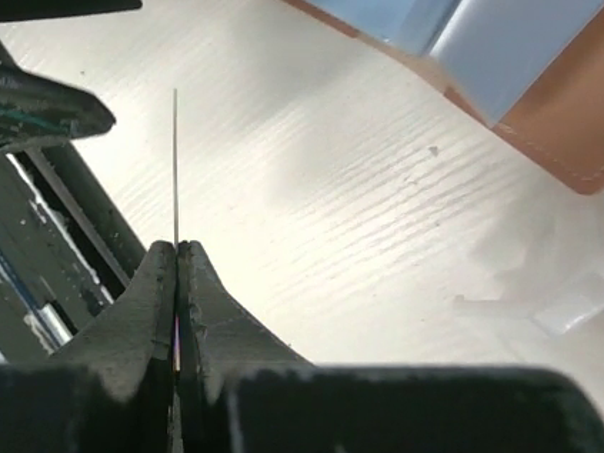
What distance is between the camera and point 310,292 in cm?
29.5

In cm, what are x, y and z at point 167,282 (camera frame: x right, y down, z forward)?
(-2.4, 1.0, 11.0)

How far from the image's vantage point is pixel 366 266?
28.0cm

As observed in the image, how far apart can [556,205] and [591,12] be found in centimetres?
9.1

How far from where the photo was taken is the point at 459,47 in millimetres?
212

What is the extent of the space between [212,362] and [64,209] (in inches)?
10.99

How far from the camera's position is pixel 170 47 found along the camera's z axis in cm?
26.7

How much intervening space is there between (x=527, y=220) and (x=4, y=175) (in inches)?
10.45

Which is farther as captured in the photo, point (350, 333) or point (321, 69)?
point (350, 333)

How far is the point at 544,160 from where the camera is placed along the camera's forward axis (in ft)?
0.649

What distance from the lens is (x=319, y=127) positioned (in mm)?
261

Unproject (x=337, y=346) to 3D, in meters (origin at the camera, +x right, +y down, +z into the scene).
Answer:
(0.015, 0.056, 0.303)

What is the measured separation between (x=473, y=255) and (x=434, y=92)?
2.64 inches

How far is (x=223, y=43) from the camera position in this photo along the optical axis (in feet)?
0.847

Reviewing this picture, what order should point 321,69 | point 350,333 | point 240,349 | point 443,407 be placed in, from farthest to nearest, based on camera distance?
point 350,333
point 321,69
point 240,349
point 443,407

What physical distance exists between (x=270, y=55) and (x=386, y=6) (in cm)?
5.4

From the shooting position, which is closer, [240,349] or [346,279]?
[240,349]

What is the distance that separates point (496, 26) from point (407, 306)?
127mm

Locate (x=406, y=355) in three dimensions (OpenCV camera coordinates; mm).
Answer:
(44, 56, 292)

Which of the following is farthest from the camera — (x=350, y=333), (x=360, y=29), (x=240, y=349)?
(x=350, y=333)

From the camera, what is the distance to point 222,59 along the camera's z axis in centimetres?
26.1

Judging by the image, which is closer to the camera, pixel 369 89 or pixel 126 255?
pixel 369 89

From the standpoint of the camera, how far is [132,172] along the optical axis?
0.301 meters
